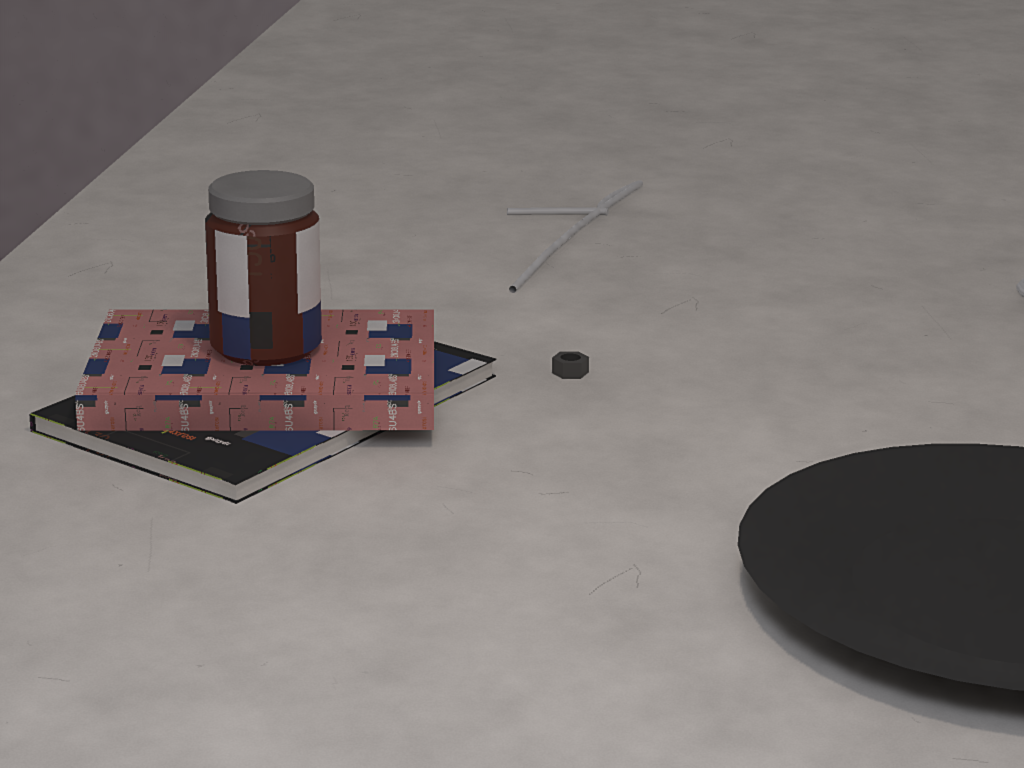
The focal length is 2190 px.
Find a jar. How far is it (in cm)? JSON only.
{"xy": [263, 267], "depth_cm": 119.1}
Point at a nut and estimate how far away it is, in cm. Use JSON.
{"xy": [570, 365], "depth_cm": 129.3}
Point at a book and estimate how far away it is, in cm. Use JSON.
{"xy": [223, 393], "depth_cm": 118.2}
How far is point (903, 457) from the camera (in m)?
1.15
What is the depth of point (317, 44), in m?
2.09
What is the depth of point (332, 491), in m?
1.15
